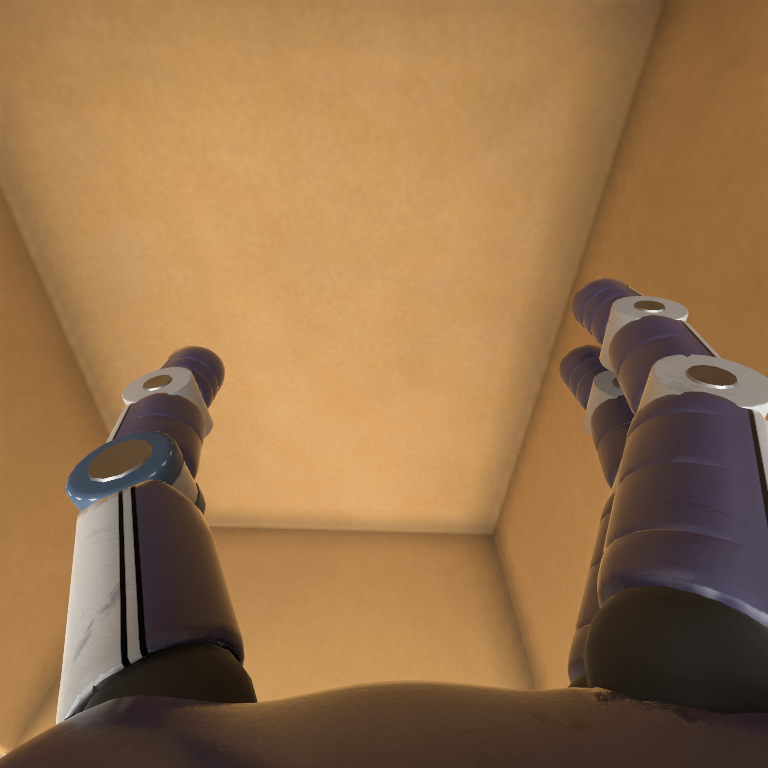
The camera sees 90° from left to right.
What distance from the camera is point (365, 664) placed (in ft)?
1.16

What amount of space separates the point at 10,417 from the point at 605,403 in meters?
0.38

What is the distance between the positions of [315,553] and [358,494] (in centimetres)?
8.6

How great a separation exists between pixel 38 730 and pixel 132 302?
0.35m

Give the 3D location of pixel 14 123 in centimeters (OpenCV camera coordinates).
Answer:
(-24.2, -17.1, 25.1)

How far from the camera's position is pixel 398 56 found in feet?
0.76

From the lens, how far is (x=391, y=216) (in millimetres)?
282

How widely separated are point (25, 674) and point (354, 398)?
0.34 metres

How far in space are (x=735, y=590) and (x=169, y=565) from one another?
0.07 meters

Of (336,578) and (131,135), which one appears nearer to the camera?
(131,135)

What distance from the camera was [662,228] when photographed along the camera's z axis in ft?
0.70

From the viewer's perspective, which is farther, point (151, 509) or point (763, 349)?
point (763, 349)

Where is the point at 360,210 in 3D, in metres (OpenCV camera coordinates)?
(-0.017, -0.127, 0.279)

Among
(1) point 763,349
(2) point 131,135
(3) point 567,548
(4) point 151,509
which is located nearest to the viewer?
(4) point 151,509

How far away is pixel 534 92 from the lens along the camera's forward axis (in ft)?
0.80

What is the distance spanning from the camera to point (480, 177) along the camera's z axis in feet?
0.88

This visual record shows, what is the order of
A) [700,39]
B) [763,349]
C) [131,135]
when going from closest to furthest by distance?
[763,349], [700,39], [131,135]

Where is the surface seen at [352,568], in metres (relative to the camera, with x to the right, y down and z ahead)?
(-0.036, 0.208, 0.432)

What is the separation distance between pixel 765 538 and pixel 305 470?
0.41 metres

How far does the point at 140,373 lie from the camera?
1.161ft

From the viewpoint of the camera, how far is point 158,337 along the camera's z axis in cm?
33.4

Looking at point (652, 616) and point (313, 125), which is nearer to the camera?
point (652, 616)

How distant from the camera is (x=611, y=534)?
5.1 centimetres
